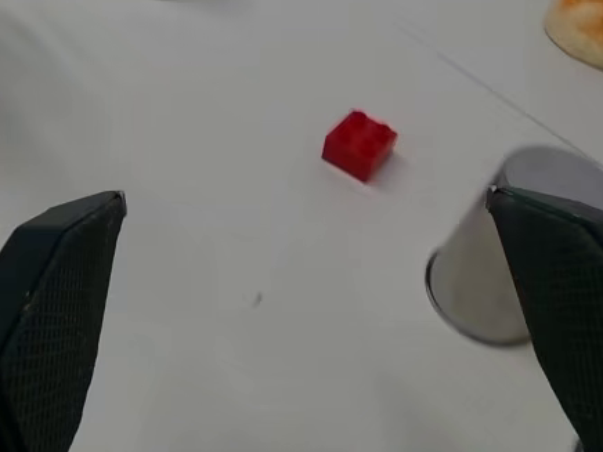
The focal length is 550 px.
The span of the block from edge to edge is three centimetres.
